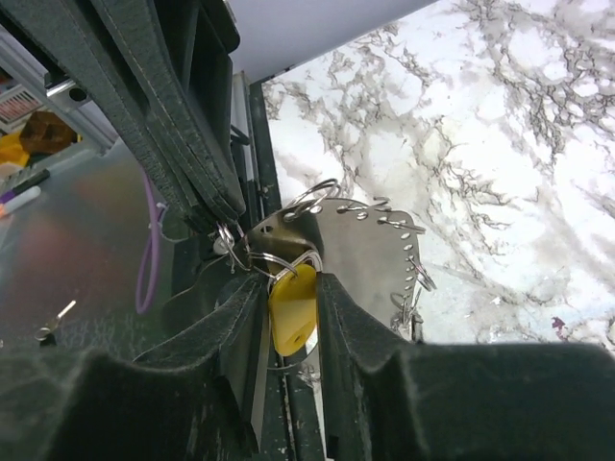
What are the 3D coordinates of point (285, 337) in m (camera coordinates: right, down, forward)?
(-0.010, 0.041, 0.149)

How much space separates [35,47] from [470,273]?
33.5cm

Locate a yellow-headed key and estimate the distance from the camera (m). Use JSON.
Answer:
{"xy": [293, 312], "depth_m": 0.144}

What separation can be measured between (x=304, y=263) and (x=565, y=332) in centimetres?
25.4

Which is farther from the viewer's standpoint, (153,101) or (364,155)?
(364,155)

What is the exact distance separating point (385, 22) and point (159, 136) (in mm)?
674

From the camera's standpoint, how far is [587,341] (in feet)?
0.915

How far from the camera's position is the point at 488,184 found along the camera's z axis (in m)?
0.380

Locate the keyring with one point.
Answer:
(357, 240)

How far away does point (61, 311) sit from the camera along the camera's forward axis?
52.0 cm

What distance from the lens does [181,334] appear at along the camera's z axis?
86 mm

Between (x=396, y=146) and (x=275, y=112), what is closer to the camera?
(x=396, y=146)

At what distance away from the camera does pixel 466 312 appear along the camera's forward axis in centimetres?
32.2

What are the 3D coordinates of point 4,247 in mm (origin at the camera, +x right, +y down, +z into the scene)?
(-554, 25, 674)

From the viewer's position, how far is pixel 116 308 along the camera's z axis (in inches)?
18.94

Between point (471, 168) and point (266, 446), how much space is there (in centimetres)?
33.7

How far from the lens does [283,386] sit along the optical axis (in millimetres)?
350

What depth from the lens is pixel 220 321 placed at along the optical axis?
0.307 feet

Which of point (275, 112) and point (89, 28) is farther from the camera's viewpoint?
point (275, 112)
